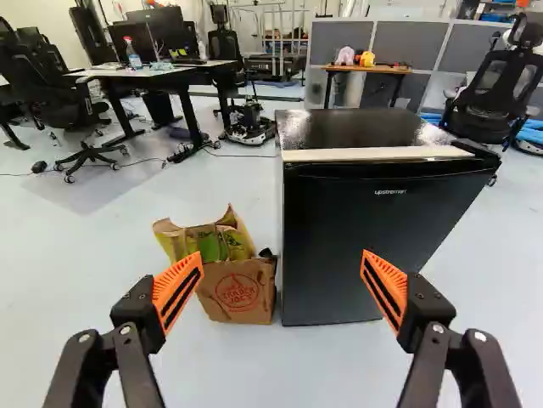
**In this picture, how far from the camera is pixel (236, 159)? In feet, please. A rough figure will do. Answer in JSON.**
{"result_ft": 7}

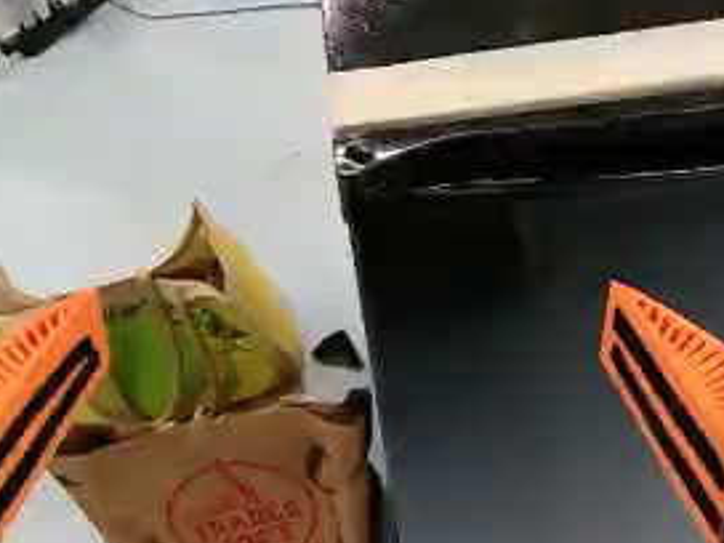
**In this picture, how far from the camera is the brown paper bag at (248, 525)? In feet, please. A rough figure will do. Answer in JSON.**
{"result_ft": 3}

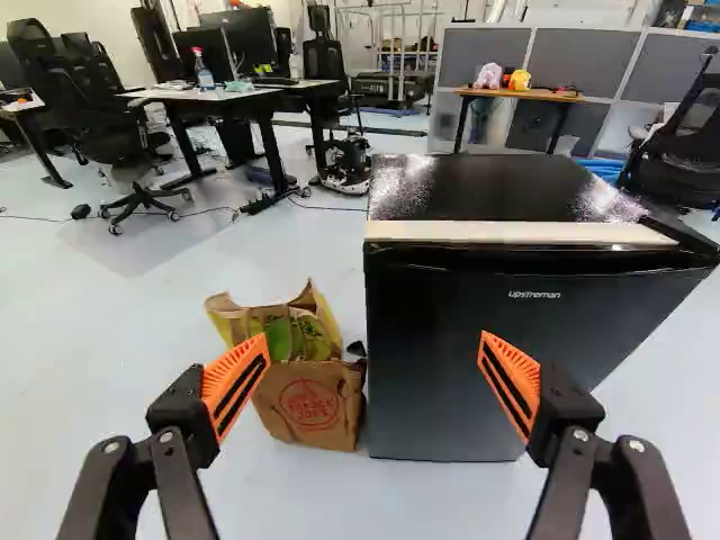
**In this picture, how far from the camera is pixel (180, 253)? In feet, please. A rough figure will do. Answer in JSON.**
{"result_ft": 6}

